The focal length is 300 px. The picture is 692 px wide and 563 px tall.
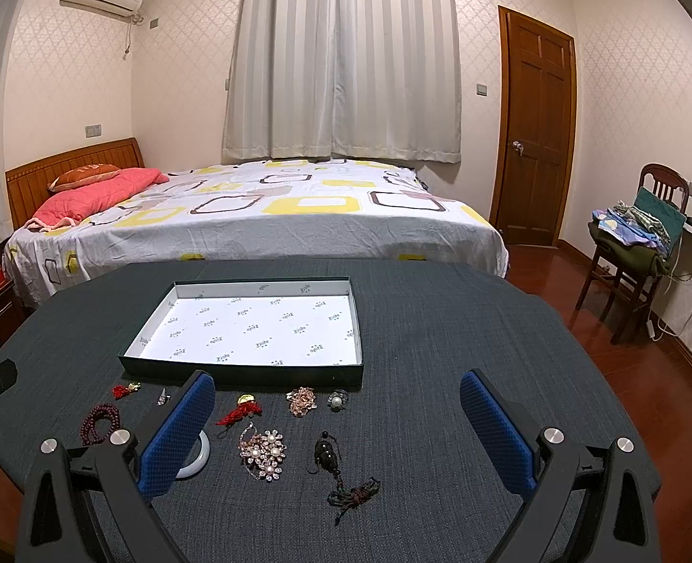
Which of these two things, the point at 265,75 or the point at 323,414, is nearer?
the point at 323,414

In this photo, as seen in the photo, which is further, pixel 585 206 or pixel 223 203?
pixel 585 206

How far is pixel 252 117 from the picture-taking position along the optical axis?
1771 millimetres

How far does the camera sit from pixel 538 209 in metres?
2.11

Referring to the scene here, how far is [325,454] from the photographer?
24.9 centimetres

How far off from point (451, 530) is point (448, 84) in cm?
225.7

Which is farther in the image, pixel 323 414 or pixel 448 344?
pixel 448 344

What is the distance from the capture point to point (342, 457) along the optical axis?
0.25 meters

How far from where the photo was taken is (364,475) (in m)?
0.24

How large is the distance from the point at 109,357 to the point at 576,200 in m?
3.03

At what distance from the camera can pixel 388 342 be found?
0.41 meters

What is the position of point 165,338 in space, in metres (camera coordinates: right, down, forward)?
(-0.281, 0.088, 0.395)

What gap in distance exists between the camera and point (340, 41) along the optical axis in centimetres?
152.0

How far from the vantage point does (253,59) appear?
5.101 feet

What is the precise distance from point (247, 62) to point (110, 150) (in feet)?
3.89

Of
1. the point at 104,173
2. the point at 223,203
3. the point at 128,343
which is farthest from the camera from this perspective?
the point at 104,173

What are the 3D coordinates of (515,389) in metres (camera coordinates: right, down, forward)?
(0.222, 0.138, 0.323)

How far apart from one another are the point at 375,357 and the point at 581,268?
2540 mm

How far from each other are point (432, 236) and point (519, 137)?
1882mm

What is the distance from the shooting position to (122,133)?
1.65 metres

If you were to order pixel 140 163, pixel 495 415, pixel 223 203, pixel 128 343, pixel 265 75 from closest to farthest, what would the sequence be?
pixel 495 415 → pixel 128 343 → pixel 223 203 → pixel 265 75 → pixel 140 163

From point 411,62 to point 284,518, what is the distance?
88.48 inches

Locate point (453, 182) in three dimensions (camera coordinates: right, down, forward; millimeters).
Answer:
(811, -745, 2053)
